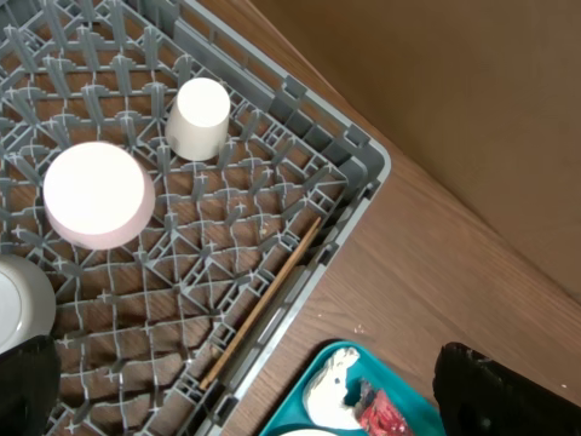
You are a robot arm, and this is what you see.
Question: Which half of the picture (left or right) would you mask so that the white cup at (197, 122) stays visible?
(A) left (B) right
Answer: B

Question: Seen from the wrist camera, should the robot steer its gripper left or right to approach the white cup?
(A) right (B) left
Answer: B

